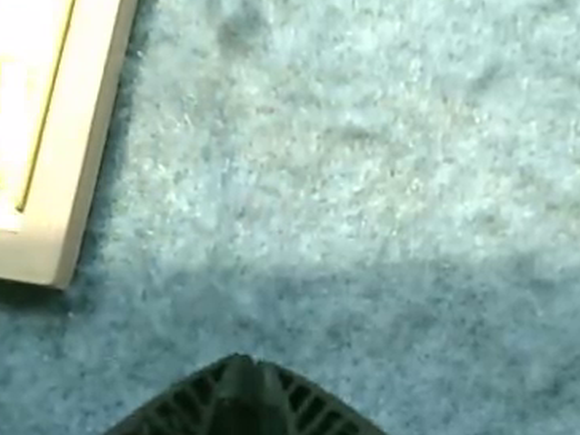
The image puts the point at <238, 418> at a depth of 111 mm.
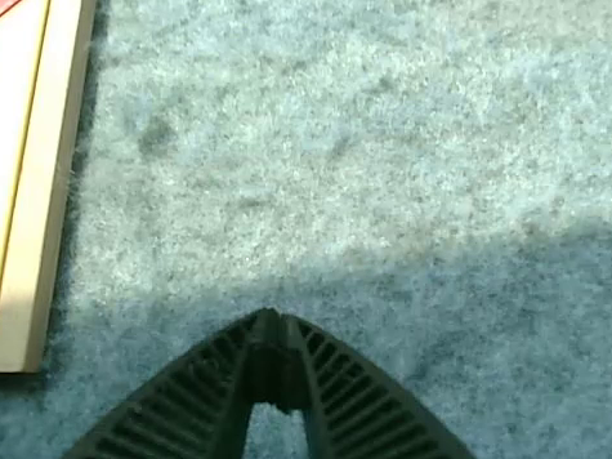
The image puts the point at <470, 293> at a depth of 148 mm.
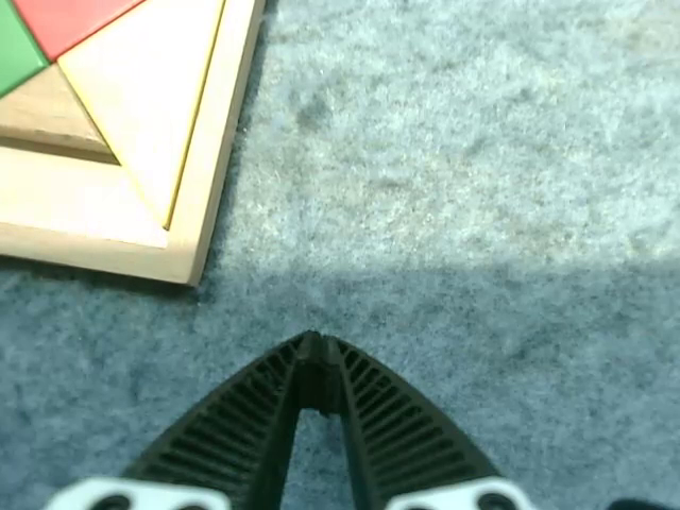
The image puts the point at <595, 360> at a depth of 135 mm.
